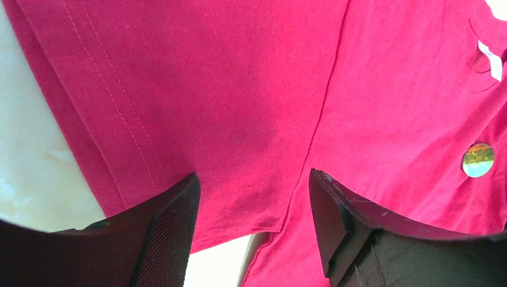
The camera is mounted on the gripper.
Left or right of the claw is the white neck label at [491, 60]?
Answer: right
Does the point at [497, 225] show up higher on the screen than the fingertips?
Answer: no
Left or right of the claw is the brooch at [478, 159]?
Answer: right
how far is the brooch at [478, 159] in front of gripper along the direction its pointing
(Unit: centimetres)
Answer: approximately 10.3 centimetres
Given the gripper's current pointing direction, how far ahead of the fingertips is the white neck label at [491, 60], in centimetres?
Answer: approximately 15.2 centimetres
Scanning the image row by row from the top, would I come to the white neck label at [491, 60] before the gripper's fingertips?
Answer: yes
